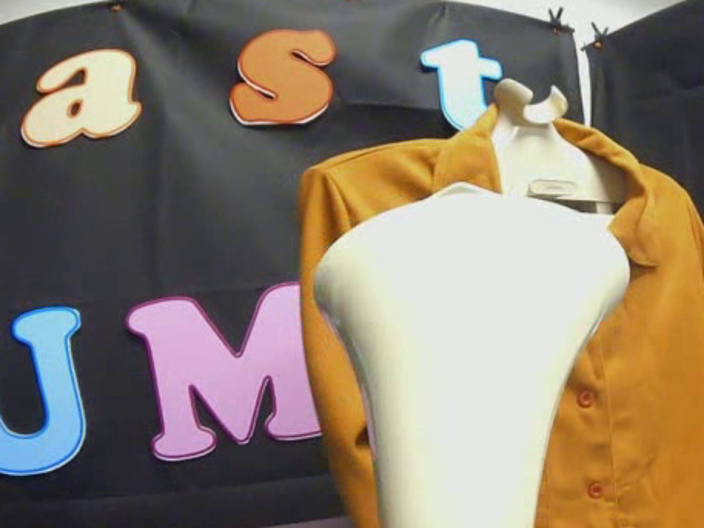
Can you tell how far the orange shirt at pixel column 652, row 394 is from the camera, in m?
About 0.386 metres.
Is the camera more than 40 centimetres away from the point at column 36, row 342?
Yes
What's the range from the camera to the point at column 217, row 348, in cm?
It's roughly 85.1 centimetres from the lens.
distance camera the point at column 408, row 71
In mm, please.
Close to 1080 millimetres.
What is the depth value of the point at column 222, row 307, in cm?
Somewhere near 86.8 centimetres.
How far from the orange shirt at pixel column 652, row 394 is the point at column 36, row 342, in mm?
Roughly 916 millimetres in a straight line.
